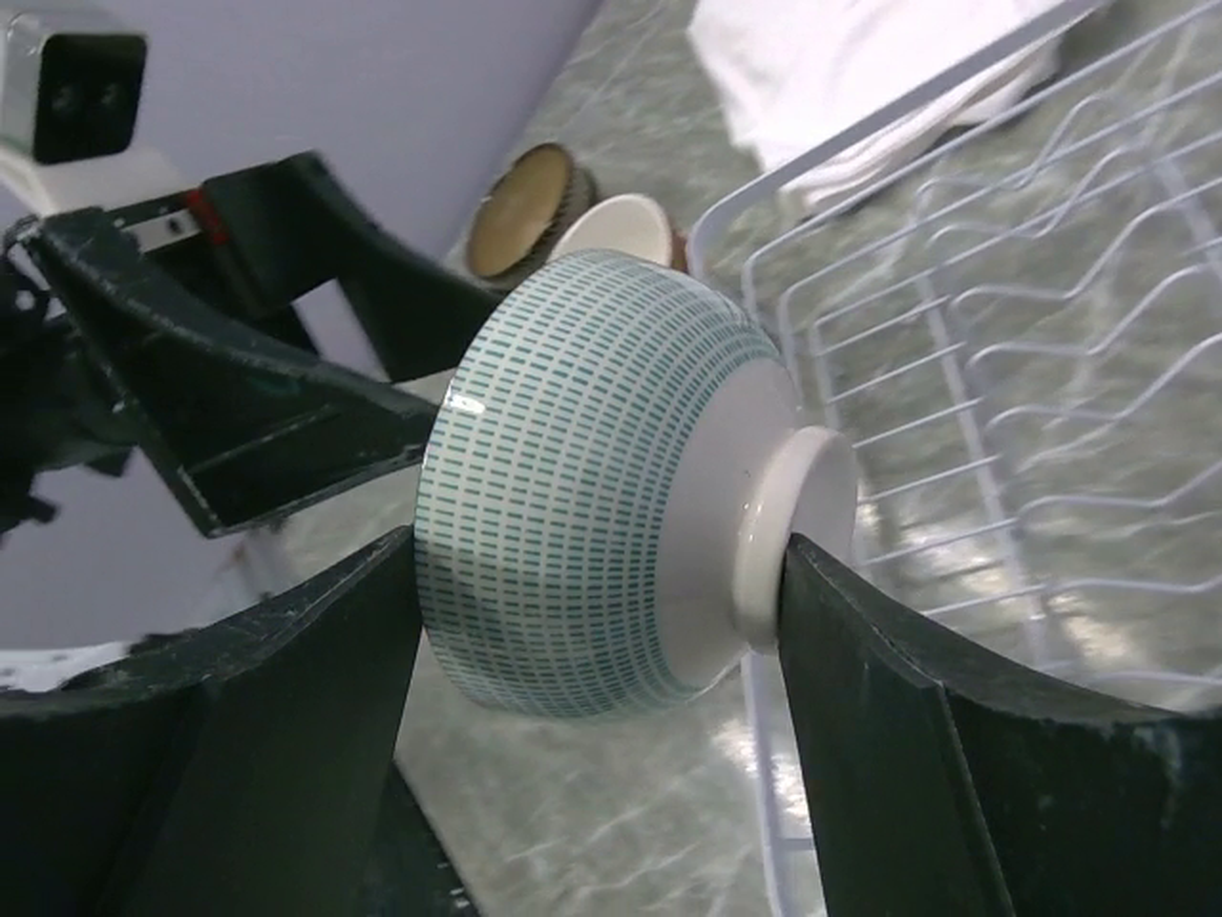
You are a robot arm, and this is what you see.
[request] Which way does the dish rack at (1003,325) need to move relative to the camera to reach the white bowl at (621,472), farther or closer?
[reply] Closer
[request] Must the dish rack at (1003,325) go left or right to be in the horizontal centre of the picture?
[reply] Left
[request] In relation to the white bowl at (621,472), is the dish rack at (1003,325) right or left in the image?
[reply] Right
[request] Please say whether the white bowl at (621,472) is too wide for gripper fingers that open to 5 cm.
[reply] Yes
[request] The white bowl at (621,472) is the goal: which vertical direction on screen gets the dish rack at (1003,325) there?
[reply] Down
